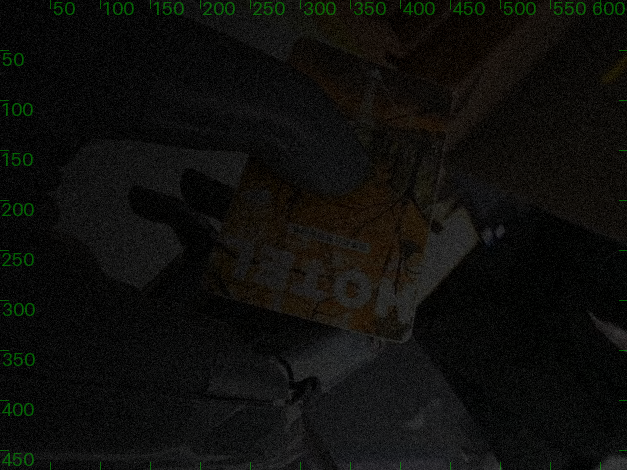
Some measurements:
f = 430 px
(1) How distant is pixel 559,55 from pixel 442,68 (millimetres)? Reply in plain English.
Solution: Best guess: 290 mm.
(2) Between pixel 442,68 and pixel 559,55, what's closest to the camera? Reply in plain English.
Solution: Pixel 442,68 is closer to the camera.
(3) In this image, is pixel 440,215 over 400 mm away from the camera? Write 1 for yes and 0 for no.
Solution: 1
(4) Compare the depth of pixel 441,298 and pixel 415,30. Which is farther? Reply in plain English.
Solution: Pixel 441,298 is deeper.
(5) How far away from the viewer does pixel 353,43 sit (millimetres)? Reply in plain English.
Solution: That's 285 mm.
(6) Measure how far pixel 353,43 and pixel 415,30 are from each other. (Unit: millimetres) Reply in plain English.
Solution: Best guess: 65 mm.
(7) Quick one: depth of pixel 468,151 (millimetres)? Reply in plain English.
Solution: Roughly 460 mm from the viewpoint.
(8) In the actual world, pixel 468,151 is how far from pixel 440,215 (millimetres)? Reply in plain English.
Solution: About 115 mm, straight-line.
